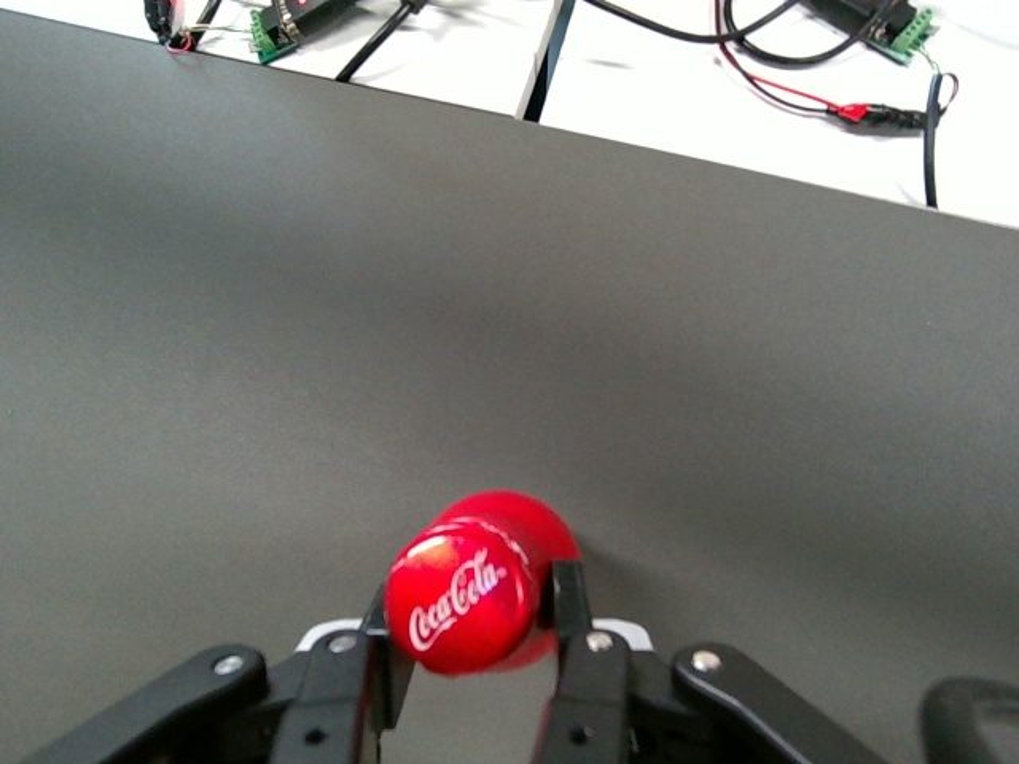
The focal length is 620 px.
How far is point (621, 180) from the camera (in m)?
0.335
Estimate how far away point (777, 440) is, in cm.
29.5
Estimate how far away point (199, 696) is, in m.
0.096
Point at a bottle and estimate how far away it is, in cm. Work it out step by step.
Position in the image: (465, 584)
Opposite edges: (395, 560), (539, 599)
Apparent span = sqrt((539 - 395)^2 + (599 - 560)^2) = 149 px
True span ≈ 2.9 cm
Depth = focal length * true span / apparent span = 620 * 2.9 / 149 = 12.1 cm
